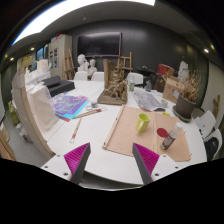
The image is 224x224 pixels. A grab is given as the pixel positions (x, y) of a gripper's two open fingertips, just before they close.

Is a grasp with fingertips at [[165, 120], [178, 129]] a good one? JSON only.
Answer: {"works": false, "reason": "finger_hits_object"}

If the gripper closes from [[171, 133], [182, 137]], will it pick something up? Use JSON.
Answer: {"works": false, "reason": "misses"}

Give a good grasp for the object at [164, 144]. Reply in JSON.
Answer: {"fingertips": [[171, 126], [180, 133]]}

